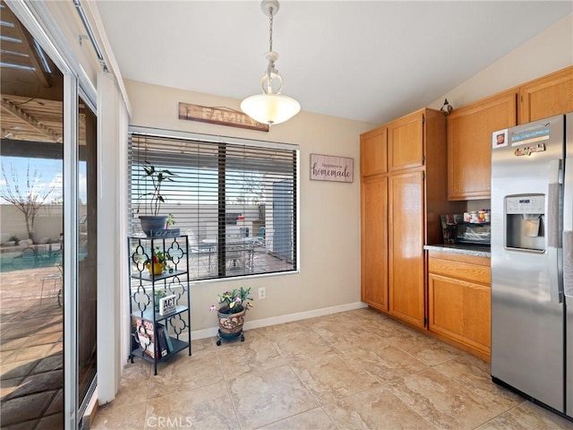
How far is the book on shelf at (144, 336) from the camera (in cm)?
213.3
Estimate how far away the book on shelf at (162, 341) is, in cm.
212.7
